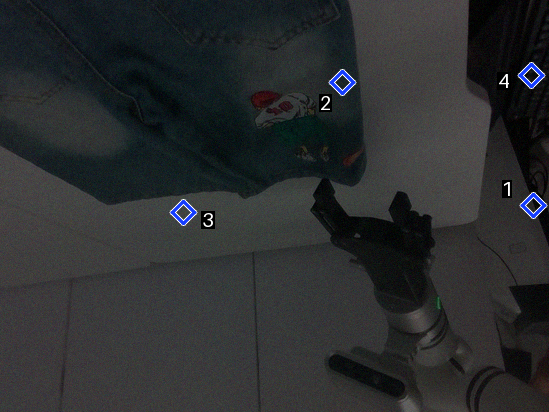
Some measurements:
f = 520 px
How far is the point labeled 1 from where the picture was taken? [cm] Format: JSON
{"estimate_cm": 162.3}

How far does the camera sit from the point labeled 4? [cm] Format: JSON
{"estimate_cm": 79.4}

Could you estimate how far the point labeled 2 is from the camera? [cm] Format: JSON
{"estimate_cm": 44.2}

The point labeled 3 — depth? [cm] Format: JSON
{"estimate_cm": 75.7}

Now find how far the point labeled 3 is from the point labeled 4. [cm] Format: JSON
{"estimate_cm": 56.2}

